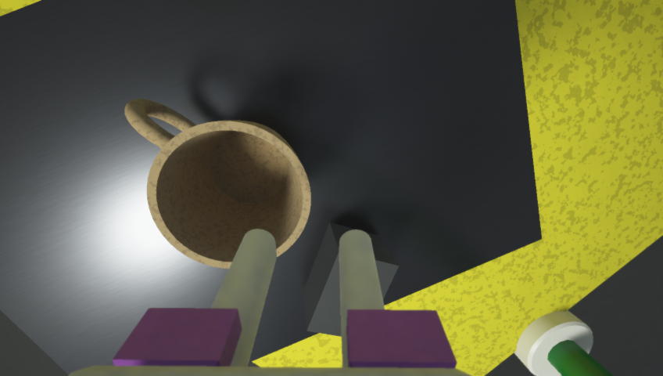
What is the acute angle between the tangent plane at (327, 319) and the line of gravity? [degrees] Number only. 90
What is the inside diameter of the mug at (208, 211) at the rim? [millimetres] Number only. 80
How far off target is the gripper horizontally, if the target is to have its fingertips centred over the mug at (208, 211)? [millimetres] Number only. 40
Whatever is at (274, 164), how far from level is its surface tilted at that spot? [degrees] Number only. 0
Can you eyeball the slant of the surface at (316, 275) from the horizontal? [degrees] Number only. 90
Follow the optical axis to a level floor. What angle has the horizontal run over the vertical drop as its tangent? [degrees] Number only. 20
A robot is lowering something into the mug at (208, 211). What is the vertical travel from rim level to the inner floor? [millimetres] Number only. 81
